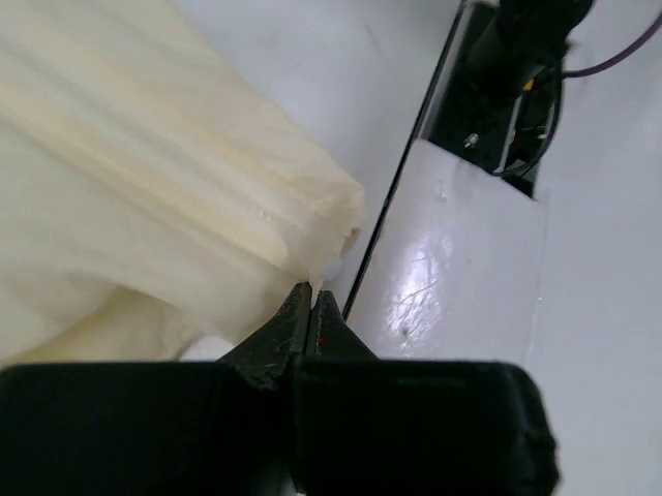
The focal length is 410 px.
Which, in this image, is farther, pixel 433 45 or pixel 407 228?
pixel 433 45

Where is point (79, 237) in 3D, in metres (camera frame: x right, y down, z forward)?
(-0.155, -0.009, 0.248)

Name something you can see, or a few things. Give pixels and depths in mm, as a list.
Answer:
- jacket (155,186): 252 mm

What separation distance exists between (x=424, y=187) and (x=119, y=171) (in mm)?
240

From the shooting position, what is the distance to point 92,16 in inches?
11.30

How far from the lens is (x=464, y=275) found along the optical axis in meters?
0.34

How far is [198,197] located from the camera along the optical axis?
0.830ft

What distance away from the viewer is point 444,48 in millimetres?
426

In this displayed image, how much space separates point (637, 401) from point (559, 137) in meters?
0.26

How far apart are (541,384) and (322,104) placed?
30.3 cm

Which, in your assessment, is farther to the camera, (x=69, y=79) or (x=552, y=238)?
(x=552, y=238)

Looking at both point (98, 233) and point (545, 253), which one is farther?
point (545, 253)

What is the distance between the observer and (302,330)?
103 mm

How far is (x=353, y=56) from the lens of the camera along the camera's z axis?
0.39 meters

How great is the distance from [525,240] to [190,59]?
12.66 inches

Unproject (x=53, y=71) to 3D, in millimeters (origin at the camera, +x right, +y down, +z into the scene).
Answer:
(-182, -118, 263)

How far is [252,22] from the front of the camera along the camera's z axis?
0.38m

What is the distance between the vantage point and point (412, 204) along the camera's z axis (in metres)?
0.35
